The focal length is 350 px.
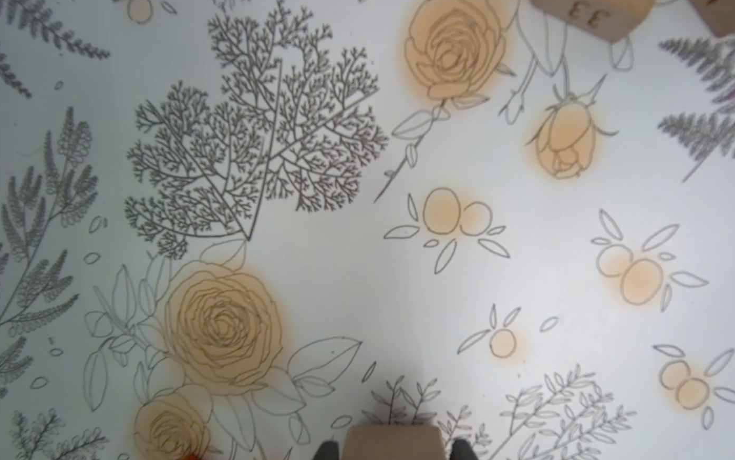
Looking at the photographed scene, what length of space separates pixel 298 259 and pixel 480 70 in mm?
73

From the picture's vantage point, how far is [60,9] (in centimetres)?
11.4

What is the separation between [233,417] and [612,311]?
0.409 feet

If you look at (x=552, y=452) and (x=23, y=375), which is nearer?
(x=552, y=452)

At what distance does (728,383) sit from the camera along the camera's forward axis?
0.097 metres

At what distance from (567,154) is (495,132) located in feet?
0.069

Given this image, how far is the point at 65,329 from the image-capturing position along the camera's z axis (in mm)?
123

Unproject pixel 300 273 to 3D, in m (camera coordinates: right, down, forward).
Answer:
(-0.020, 0.013, 0.111)

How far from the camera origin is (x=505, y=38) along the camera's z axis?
98mm

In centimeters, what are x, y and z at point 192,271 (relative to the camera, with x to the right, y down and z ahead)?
(-5.5, 1.3, 11.5)

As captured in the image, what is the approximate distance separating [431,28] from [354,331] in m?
0.085

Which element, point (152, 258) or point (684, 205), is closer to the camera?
point (684, 205)

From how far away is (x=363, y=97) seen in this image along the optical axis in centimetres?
10.4

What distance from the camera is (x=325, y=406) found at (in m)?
0.113

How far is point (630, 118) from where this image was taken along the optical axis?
9.5cm

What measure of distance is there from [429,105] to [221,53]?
62mm

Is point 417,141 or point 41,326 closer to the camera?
point 417,141

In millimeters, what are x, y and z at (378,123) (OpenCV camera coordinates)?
(4, -28, 104)

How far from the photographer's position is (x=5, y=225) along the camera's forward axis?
0.400 ft

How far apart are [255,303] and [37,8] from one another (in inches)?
4.03

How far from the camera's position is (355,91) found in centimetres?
10.4
